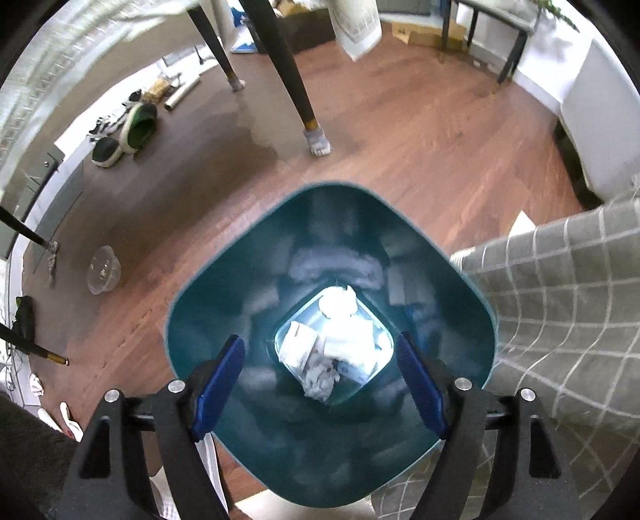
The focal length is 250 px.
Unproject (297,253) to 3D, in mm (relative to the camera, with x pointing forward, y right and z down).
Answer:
(283, -26, -19)

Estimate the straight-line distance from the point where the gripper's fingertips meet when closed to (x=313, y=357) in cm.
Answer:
30.2

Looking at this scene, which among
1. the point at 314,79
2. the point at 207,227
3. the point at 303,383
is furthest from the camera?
the point at 314,79

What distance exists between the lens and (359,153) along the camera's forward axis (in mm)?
562

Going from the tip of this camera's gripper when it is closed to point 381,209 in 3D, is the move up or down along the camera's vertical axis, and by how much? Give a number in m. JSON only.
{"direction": "up", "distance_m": 0.086}

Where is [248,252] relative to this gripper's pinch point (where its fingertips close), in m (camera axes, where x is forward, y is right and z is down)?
(0.084, -0.065, -0.052)

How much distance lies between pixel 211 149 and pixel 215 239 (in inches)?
12.46

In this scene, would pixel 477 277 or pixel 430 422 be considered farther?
pixel 477 277

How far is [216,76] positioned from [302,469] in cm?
133.4

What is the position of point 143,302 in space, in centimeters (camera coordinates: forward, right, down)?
(48.4, -43.0, 7.9)

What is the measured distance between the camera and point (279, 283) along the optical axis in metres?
0.32

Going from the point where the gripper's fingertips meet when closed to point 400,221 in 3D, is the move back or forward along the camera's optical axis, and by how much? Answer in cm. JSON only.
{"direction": "forward", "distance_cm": 5.9}

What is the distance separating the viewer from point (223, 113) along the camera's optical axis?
2.207 ft

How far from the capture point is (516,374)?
0.438ft

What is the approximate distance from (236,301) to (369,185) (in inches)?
16.02

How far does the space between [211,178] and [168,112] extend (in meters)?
0.59

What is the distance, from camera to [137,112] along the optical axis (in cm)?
61.1

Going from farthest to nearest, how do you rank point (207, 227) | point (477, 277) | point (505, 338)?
point (207, 227) > point (477, 277) > point (505, 338)

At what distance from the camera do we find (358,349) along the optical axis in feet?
1.19

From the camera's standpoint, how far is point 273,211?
19.5cm

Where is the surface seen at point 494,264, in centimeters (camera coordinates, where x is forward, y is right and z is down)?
(22.4, 19.6, -0.6)

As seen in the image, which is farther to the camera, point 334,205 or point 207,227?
point 207,227

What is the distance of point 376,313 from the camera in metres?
0.43

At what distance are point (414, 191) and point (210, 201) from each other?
490 mm

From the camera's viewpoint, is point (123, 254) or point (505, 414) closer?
point (505, 414)

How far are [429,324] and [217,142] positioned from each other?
0.72 meters

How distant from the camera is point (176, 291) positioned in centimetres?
48.6
